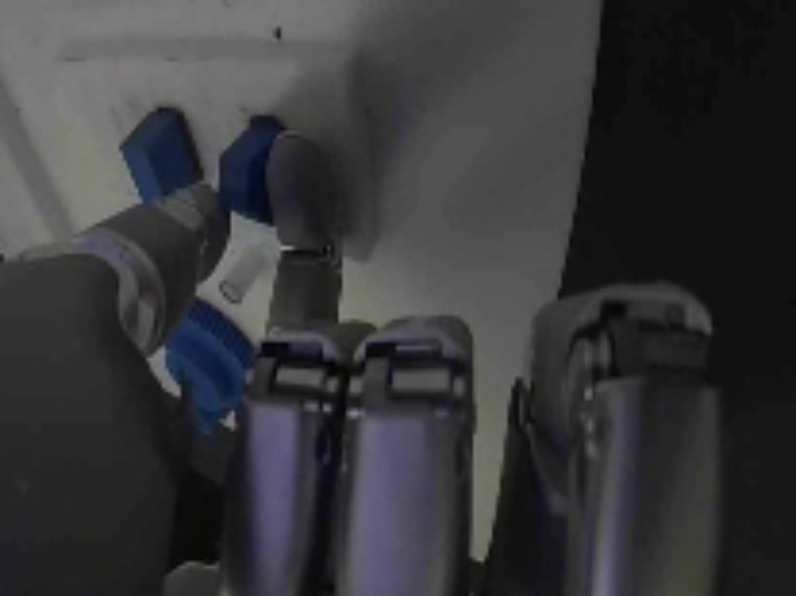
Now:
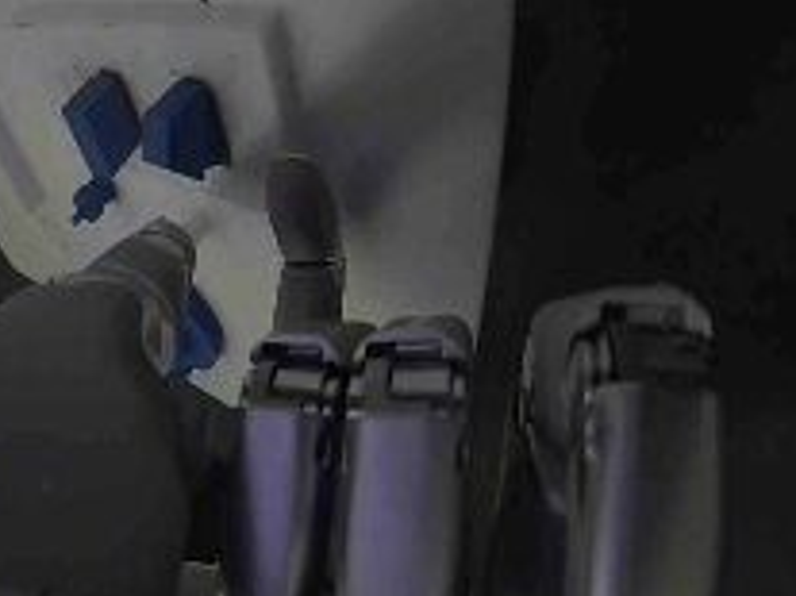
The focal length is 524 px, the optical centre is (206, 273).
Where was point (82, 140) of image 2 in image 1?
[142, 180]
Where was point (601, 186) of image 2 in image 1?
[670, 215]
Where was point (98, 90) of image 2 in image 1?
[157, 127]
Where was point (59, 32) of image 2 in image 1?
[115, 68]
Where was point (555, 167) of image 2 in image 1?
[627, 198]
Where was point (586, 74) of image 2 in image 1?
[660, 108]
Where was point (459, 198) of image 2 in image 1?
[532, 231]
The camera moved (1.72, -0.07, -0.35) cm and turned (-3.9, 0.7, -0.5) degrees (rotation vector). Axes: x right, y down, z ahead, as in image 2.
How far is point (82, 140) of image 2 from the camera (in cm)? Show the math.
Match in image 1: (142, 180)
Lens distortion: too large to triangulate
Depth ≈ 15.7 cm
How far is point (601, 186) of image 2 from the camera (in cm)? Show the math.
Match in image 1: (670, 215)
Lens distortion: too large to triangulate
Depth ≈ 9.1 cm
